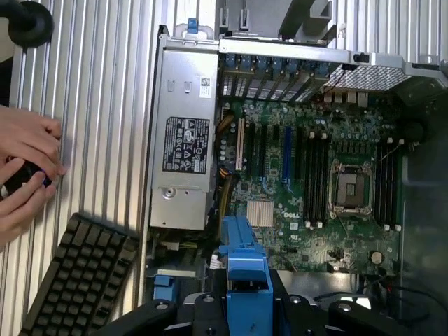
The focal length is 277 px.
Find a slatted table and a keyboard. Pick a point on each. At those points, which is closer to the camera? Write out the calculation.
Slatted table: at (106, 105), depth ~ 48.0 cm
Keyboard: at (80, 276), depth ~ 43.6 cm
Comparison: 43.6 < 48.0
Answer: keyboard
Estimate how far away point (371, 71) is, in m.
0.355
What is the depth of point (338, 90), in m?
0.451
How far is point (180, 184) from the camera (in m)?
0.317
